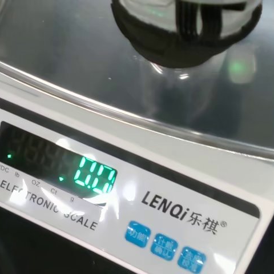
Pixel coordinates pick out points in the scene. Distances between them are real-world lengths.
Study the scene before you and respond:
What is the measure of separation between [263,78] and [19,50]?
0.450ft

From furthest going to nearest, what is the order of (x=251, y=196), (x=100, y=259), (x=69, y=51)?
(x=100, y=259) > (x=69, y=51) > (x=251, y=196)

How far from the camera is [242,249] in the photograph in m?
0.186

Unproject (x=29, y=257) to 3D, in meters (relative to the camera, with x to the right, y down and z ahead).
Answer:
(-0.070, 0.078, 0.225)

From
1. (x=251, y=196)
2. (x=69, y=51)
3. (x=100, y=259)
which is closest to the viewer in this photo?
(x=251, y=196)

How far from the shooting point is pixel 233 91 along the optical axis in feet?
0.616

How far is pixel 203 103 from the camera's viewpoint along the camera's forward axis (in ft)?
0.616

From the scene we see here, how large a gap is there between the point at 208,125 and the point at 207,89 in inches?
0.79

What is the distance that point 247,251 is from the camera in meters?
0.186

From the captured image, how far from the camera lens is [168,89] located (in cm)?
19.2

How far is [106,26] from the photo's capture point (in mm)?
204

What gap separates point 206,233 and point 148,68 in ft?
0.314

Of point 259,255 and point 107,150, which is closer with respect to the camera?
point 107,150

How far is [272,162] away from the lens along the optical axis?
180 millimetres

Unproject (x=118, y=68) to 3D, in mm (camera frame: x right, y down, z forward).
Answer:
(-10, -39, 197)

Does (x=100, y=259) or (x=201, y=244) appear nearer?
(x=201, y=244)

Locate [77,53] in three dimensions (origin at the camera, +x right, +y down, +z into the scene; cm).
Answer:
(-3.4, -4.8, 20.1)

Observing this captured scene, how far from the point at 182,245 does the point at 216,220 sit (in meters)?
0.024

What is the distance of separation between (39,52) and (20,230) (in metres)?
0.116

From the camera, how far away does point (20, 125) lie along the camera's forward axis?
206 millimetres

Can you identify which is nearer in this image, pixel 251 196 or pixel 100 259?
pixel 251 196

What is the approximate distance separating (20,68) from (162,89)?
0.083 m

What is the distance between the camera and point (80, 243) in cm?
21.1
